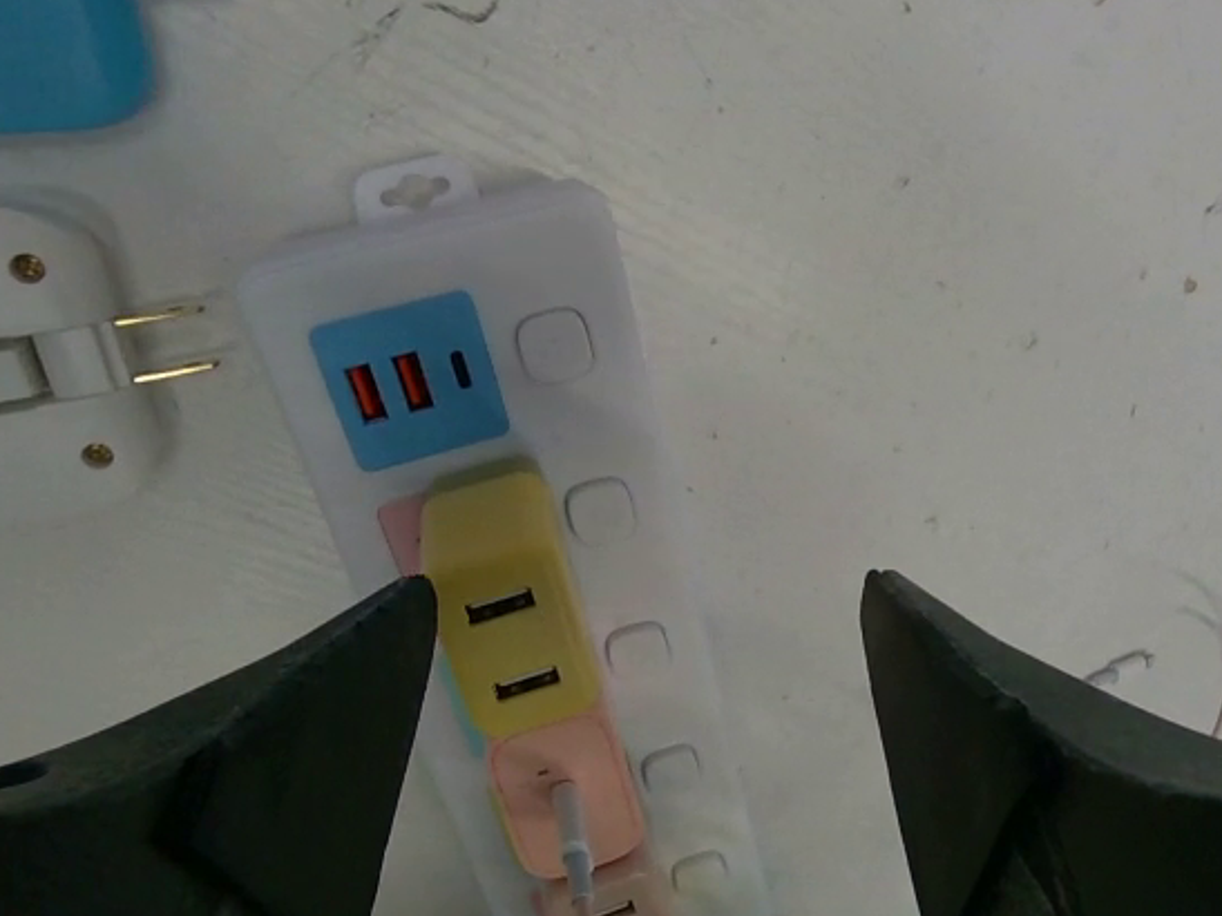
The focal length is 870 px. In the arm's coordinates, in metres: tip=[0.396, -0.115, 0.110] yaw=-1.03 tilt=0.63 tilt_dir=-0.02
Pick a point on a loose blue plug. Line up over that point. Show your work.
Loose blue plug: at (36, 14)
Spot straight below the gripper: (563, 468)
Error right in the picture ≈ -0.090 m
Error up in the picture ≈ 0.094 m
Picture right, in the arm's axes = (cos(yaw), sin(yaw)) = (cos(-1.03), sin(-1.03)) = (0.515, -0.857)
Picture up, in the arm's axes = (-sin(yaw), cos(yaw)) = (0.857, 0.515)
Move = error right · picture right + error up · picture up = -0.090 · (0.515, -0.857) + 0.094 · (0.857, 0.515) = (0.034, 0.126) m
New position = tip + move = (0.396, -0.115) + (0.034, 0.126) = (0.430, 0.011) m
Distance to move = √(0.034² + 0.126²) = 0.131 m
Lined up before moving (within 0.02 m)? 0.131 ≥ 0.02, so no
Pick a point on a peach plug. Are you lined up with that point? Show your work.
Peach plug: at (608, 789)
Spot straight below the gripper: (563, 468)
Error right in the picture ≈ 0.000 m
Error up in the picture ≈ -0.066 m
Picture right, in the arm's axes = (cos(yaw), sin(yaw)) = (cos(-1.03), sin(-1.03)) = (0.515, -0.857)
Picture up, in the arm's axes = (-sin(yaw), cos(yaw)) = (0.857, 0.515)
Move = error right · picture right + error up · picture up = 0.000 · (0.515, -0.857) + (-0.066) · (0.857, 0.515) = (-0.057, -0.034) m
New position = tip + move = (0.396, -0.115) + (-0.057, -0.034) = (0.339, -0.149) m
Distance to move = √((-0.057)² + (-0.034)²) = 0.066 m
Lined up (within 0.02 m)? 0.066 ≥ 0.02, so no
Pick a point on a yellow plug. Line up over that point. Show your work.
Yellow plug: at (508, 615)
Spot straight below the gripper: (563, 468)
Error right in the picture ≈ -0.020 m
Error up in the picture ≈ -0.015 m
Picture right, in the arm's axes = (cos(yaw), sin(yaw)) = (cos(-1.03), sin(-1.03)) = (0.515, -0.857)
Picture up, in the arm's axes = (-sin(yaw), cos(yaw)) = (0.857, 0.515)
Move = error right · picture right + error up · picture up = -0.020 · (0.515, -0.857) + (-0.015) · (0.857, 0.515) = (-0.023, 0.009) m
New position = tip + move = (0.396, -0.115) + (-0.023, 0.009) = (0.373, -0.106) m
Distance to move = √((-0.023)² + 0.009²) = 0.025 m
Lined up before moving (within 0.02 m)? 0.025 ≥ 0.02, so no
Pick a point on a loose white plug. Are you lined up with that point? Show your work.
Loose white plug: at (59, 378)
Spot straight below the gripper: (563, 468)
Error right in the picture ≈ -0.100 m
Error up in the picture ≈ 0.025 m
Picture right, in the arm's axes = (cos(yaw), sin(yaw)) = (cos(-1.03), sin(-1.03)) = (0.515, -0.857)
Picture up, in the arm's axes = (-sin(yaw), cos(yaw)) = (0.857, 0.515)
Move = error right · picture right + error up · picture up = -0.100 · (0.515, -0.857) + 0.025 · (0.857, 0.515) = (-0.030, 0.099) m
New position = tip + move = (0.396, -0.115) + (-0.030, 0.099) = (0.366, -0.016) m
Distance to move = √((-0.030)² + 0.099²) = 0.103 m
Lined up (within 0.02 m)? 0.103 ≥ 0.02, so no
